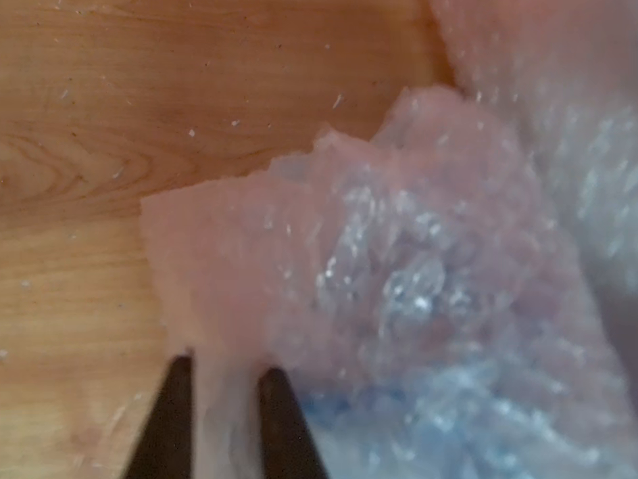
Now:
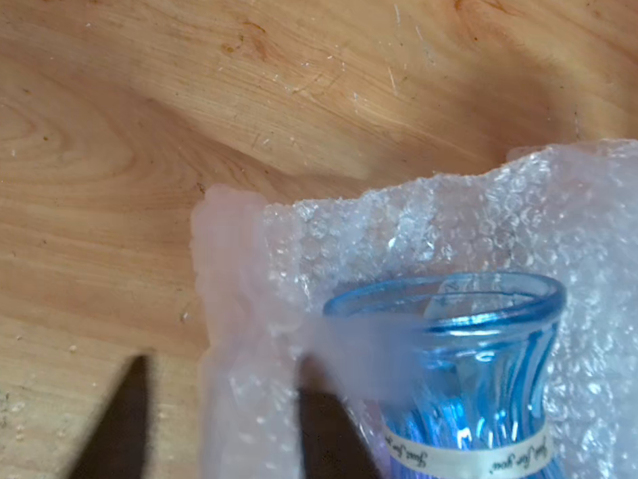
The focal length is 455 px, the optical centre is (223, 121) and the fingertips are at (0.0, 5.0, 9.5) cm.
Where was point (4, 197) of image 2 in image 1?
out of view
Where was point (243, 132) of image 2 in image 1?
[28, 93]
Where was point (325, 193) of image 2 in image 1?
[169, 136]
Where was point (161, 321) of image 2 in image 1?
out of view
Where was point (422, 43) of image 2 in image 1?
out of view
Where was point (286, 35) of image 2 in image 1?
out of view
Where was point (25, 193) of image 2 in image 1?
out of view
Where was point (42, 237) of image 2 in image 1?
out of view
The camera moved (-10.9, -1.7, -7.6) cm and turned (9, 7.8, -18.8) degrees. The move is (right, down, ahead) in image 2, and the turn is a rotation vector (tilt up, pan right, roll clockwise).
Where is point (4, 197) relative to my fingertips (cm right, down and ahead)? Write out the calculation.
In image 1: out of view, so can't triangulate
Estimated depth: about 20.4 cm
Right of the camera: about -9.9 cm
Down from the camera: about 3.2 cm
Offset = (right, down, depth) - fingertips = (-9.9, 3.2, 20.4) - (0.0, 5.0, 9.5) = (-9.9, -1.8, 10.9) cm
If I closed now, would that point be between the fingertips? no
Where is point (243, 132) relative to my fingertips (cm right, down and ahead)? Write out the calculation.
In image 1: (28, 93)
Lens distortion: small
Corrected for the turn = (28, 93) rotated by (-9, -7.8, 18.8) degrees = (-38, 88)
Disparity in x = -38 - 243 = -281 px
Pixels from centre = -38 - 223 = -261 px
Depth = (focal length * move right - pixels from centre * move ahead) / disparity = (455 * (-10.9) - (-261) * (-7.6)) / (-281) = (-4959.5 - 1983.6) / (-281) = -6943.1 / (-281) = 24.7 cm
Right of the camera = (x - centre x) * depth / focal length = (243 - 223) * 24.7 / 455 = 1.1 cm
Down from the camera = (y - centre y) * depth / focal length = (132 - 121) * 24.7 / 455 = 0.6 cm
Offset = (right, down, depth) - fingertips = (1.1, 0.6, 24.7) - (0.0, 5.0, 9.5) = (1.1, -4.4, 15.2) cm
If I closed now, would that point be between the fingertips? no
